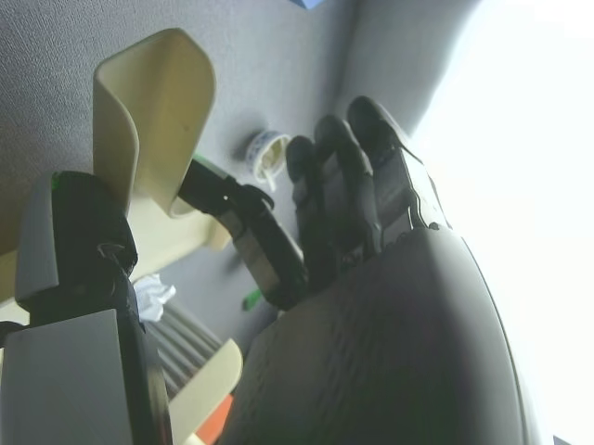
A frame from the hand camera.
How far is the surface at (x=536, y=163) from the surface at (x=566, y=360)?
Approx. 32 cm
Is the surface at (x=239, y=108) at a shallower depth than the surface at (x=513, y=162)? Answer yes or no.
Yes
Which one is closer to the lens, the surface at (x=194, y=272) or the surface at (x=580, y=48), in this image?
The surface at (x=580, y=48)
Which object, the surface at (x=566, y=360) or the surface at (x=536, y=163), has more distance to the camera?
The surface at (x=566, y=360)
what is distance of the surface at (x=471, y=131) to the camera
Approx. 28 cm
distance from the surface at (x=471, y=131) to the surface at (x=580, y=48)?
Approx. 9 cm
